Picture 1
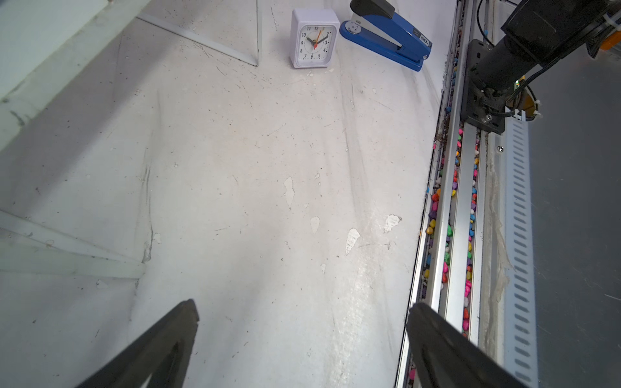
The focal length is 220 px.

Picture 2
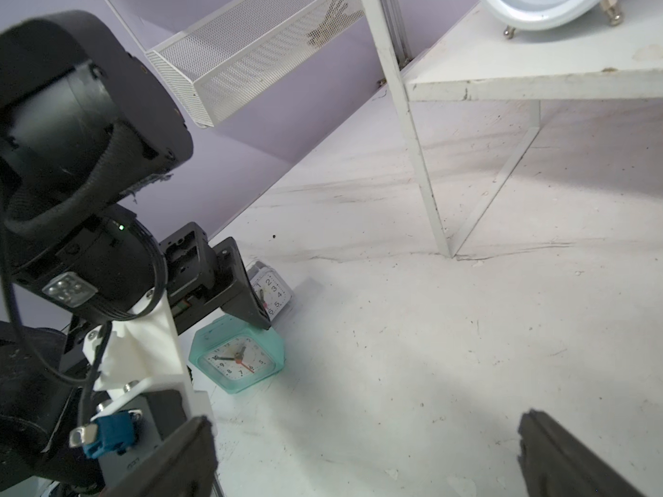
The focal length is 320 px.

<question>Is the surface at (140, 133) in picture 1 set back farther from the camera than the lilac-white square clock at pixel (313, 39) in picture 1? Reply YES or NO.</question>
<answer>NO</answer>
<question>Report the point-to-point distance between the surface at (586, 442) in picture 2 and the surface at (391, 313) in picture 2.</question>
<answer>approximately 16.1 centimeters</answer>
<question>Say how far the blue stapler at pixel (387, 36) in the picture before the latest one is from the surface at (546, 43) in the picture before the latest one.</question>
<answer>approximately 20.1 centimeters</answer>
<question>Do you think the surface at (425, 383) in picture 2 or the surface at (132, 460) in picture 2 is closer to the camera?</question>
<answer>the surface at (132, 460) in picture 2</answer>
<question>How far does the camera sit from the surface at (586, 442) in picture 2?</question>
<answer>approximately 17.3 centimeters</answer>
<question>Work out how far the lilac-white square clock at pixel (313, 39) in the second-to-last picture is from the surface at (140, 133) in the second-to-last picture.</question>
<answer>approximately 24.7 centimeters</answer>
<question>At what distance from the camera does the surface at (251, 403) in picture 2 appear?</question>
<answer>approximately 30.5 centimeters</answer>
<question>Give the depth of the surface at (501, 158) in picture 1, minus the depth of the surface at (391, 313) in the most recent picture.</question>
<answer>4.5 centimeters</answer>
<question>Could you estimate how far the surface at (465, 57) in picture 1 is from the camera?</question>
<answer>approximately 41.0 centimeters</answer>
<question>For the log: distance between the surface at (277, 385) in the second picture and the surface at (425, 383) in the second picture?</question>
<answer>approximately 13.7 centimeters</answer>
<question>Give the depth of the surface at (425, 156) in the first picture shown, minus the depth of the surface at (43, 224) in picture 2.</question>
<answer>15.7 centimeters</answer>
